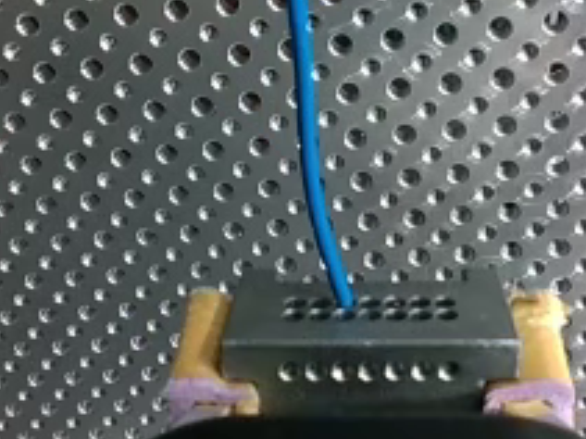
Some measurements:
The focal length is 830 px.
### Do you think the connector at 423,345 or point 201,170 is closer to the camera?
connector at 423,345

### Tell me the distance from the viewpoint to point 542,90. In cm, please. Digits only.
31.3

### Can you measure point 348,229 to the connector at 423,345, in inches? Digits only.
9.8

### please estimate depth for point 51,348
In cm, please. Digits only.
42.4

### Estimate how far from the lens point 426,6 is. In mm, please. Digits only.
304

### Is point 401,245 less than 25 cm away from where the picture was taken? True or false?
False.

